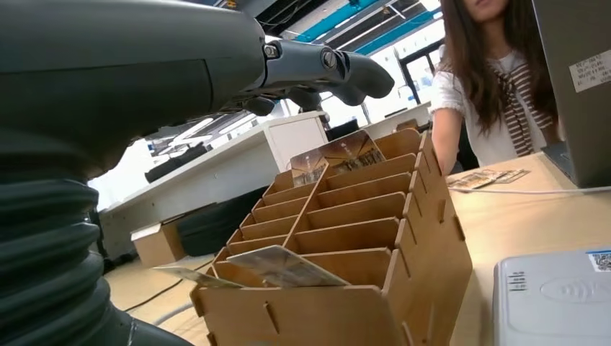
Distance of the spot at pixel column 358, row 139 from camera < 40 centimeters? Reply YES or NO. YES
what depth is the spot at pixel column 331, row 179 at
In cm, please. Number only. 30.5
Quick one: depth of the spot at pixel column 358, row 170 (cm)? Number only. 28.6
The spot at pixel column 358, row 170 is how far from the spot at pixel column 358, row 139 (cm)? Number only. 3.1
